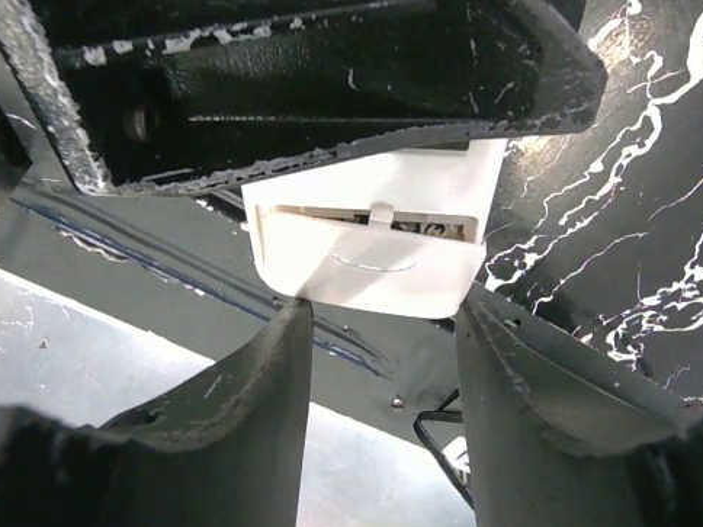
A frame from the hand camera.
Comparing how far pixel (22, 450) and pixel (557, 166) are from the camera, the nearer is pixel (22, 450).
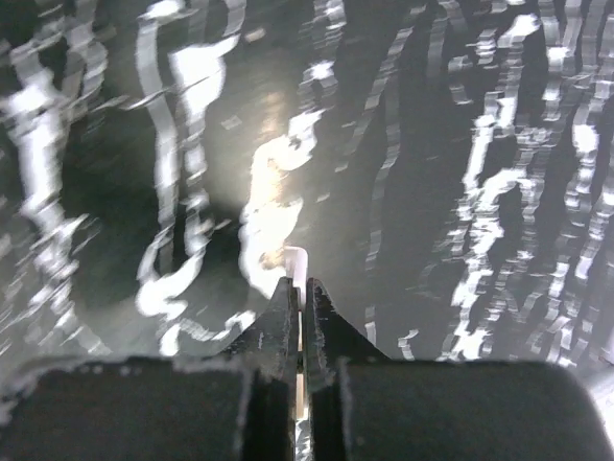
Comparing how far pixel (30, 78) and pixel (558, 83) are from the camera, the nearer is pixel (30, 78).
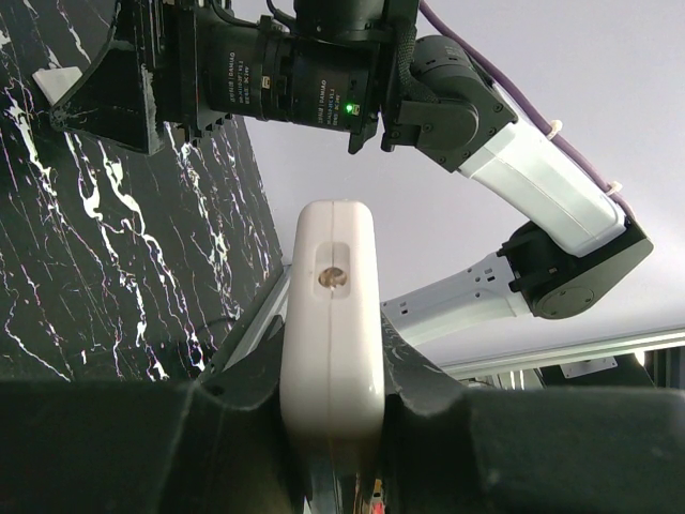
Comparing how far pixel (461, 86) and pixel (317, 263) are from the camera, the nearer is pixel (317, 263).
